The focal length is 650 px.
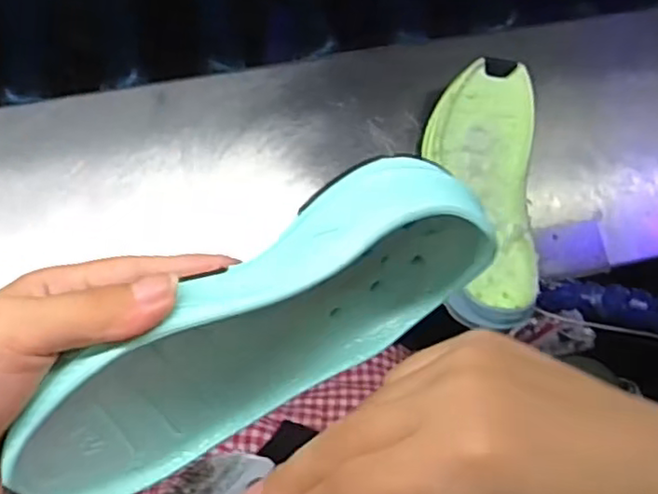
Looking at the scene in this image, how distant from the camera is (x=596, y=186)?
628 mm

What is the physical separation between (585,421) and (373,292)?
100mm

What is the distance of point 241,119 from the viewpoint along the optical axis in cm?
56.8

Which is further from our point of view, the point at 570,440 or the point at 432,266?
the point at 432,266

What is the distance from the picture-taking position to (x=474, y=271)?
267 mm

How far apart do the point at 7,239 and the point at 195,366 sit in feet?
1.110

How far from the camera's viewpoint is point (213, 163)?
553 millimetres

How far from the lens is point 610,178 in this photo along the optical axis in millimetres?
628

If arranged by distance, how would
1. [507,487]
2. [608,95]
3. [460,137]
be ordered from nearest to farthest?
[507,487], [460,137], [608,95]

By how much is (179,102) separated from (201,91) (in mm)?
22

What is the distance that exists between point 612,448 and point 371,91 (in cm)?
45.9

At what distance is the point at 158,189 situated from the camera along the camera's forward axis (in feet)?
1.774

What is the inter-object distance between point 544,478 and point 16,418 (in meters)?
0.157

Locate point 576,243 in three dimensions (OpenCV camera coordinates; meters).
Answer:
(0.214, -0.002, 0.602)

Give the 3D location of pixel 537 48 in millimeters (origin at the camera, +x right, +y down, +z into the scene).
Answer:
(198, -192, 662)

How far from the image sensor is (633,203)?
2.050 ft

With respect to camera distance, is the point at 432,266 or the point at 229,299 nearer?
the point at 229,299

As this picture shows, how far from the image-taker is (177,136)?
551mm

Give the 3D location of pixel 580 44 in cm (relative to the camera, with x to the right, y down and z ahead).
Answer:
(23.5, -19.2, 65.6)

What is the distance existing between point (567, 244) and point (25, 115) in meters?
0.481

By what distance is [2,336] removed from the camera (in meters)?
0.185

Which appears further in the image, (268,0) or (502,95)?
(268,0)

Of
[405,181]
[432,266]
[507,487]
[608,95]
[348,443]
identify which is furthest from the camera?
[608,95]
